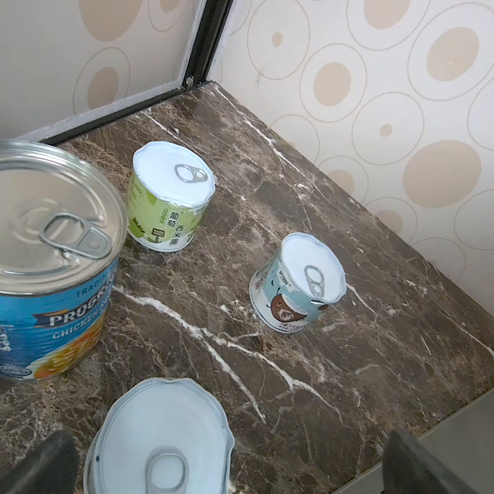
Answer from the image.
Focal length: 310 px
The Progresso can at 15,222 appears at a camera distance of 140 millimetres.
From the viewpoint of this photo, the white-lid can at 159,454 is 158 millimetres away.
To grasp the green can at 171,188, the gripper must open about 69 millimetres.
